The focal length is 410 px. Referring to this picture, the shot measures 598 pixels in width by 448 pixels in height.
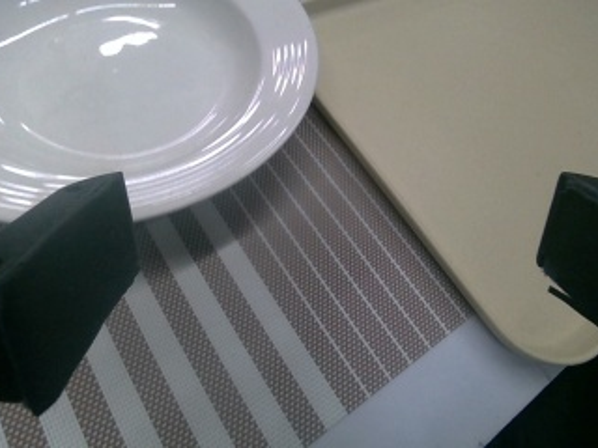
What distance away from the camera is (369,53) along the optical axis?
26.9 cm

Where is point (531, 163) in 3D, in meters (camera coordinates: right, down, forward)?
(0.145, -0.038, 0.247)

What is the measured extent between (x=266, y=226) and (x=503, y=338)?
126 millimetres

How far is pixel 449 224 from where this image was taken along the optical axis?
0.219 m

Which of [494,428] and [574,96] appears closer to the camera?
[494,428]

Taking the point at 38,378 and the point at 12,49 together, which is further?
the point at 12,49

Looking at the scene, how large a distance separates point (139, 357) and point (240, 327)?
1.68 inches

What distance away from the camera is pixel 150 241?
194mm

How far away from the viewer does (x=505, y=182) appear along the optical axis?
0.237 m

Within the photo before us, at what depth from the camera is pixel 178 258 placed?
192 millimetres

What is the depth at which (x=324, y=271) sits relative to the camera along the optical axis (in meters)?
0.198

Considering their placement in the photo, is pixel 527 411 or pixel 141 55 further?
pixel 141 55

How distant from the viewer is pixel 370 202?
22.1 centimetres

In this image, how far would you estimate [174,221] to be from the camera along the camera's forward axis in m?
0.200

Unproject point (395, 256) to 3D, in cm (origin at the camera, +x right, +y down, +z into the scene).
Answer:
(5.0, 1.7, 20.8)

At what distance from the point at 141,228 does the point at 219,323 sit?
0.060 m

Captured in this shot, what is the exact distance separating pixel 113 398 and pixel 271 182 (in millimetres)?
123

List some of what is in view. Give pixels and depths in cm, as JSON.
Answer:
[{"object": "brown-and-white striped placemat", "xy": [271, 308], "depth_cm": 18.7}, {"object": "white deep plate", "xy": [103, 84], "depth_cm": 22.7}, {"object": "beige tray", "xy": [514, 140], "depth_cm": 25.3}]
